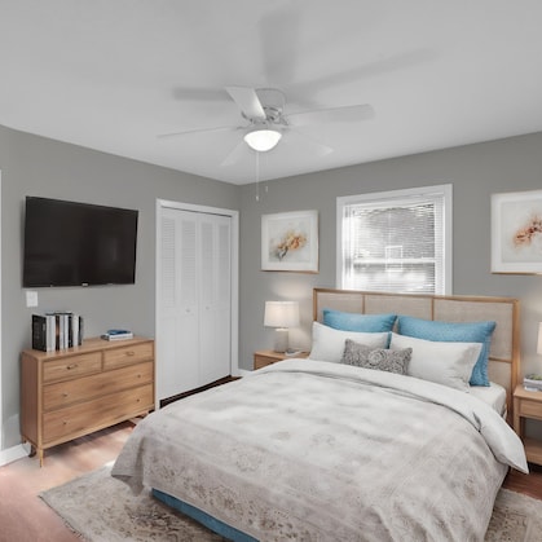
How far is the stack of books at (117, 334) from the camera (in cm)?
368.1
